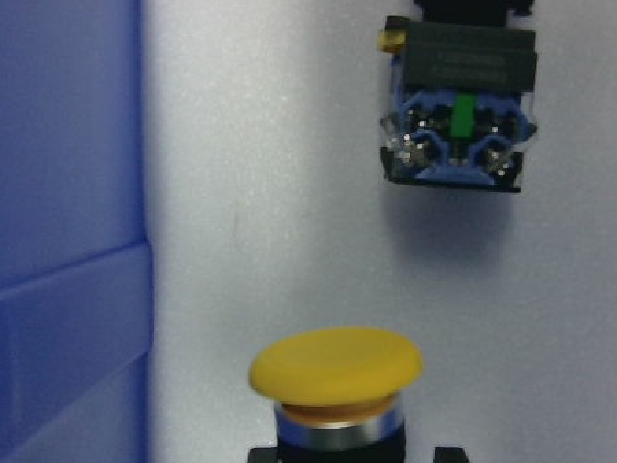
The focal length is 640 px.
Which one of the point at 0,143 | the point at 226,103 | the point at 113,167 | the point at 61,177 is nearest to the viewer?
the point at 0,143

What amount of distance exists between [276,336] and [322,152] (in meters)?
0.058

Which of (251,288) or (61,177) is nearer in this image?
(61,177)

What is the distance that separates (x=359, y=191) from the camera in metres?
0.191

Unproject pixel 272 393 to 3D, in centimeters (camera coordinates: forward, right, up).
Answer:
(13.6, -0.8, -3.5)

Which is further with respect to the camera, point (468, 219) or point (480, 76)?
point (468, 219)

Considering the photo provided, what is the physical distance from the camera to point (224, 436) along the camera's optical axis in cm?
19.8

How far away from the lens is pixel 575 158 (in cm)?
18.8

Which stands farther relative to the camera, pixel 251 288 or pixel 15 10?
pixel 251 288

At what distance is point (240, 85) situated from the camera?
18.9 centimetres

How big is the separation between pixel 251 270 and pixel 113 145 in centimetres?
5.4

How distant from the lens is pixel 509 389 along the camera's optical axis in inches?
7.66

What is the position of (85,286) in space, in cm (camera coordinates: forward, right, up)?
(14.8, -5.2, -1.3)

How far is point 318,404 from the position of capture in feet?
0.424

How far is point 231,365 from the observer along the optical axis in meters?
0.196

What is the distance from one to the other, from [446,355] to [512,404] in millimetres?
26

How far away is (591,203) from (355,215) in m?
0.070

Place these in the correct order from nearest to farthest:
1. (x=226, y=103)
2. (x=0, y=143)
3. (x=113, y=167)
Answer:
(x=0, y=143) < (x=113, y=167) < (x=226, y=103)

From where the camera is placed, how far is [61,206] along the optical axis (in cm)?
14.0

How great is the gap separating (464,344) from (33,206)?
0.422 ft

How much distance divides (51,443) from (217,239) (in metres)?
0.078

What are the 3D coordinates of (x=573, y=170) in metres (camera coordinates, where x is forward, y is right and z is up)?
(0.189, 0.079, 0.018)

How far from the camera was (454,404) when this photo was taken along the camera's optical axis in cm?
19.6
